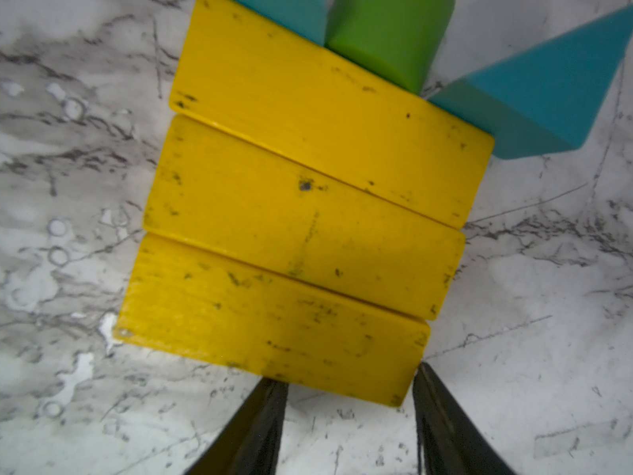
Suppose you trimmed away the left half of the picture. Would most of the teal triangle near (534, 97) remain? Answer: yes
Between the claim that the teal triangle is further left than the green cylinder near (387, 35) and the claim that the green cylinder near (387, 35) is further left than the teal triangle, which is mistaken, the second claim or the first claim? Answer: the first claim
